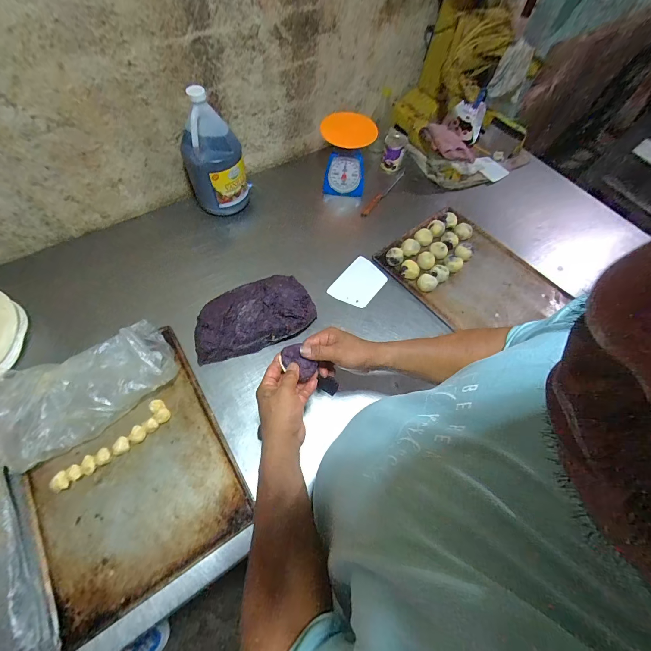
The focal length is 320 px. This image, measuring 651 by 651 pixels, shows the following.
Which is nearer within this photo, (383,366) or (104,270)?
(383,366)

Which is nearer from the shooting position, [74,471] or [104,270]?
[74,471]

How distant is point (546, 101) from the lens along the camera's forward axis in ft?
5.368

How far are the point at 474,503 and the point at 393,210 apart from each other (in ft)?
3.128

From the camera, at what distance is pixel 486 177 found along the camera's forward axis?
102.0cm

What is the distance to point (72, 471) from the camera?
0.564 m

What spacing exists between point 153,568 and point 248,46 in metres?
1.079

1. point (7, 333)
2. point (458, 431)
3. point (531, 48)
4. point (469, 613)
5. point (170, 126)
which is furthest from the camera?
point (531, 48)

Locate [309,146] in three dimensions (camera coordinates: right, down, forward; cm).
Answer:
(-5.5, -62.9, 110.7)

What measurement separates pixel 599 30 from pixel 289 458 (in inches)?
82.12

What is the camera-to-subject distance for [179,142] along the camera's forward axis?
0.829 meters

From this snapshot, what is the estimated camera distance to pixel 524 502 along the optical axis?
0.167 meters

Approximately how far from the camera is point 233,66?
763 millimetres

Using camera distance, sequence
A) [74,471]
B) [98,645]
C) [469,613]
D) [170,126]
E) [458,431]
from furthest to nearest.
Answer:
[170,126] → [74,471] → [98,645] → [458,431] → [469,613]

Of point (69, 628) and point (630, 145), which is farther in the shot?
point (630, 145)

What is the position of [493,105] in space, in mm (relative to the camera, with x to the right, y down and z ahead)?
(541, -709, 1016)

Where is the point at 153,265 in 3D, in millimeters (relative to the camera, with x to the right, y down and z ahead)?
(-481, -168, 882)

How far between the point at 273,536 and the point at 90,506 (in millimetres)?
435

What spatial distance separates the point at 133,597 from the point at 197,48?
3.511ft

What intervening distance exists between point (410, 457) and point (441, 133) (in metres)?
1.085

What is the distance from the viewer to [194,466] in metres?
0.600

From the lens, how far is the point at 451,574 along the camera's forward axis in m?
0.155

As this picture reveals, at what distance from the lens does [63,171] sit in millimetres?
729
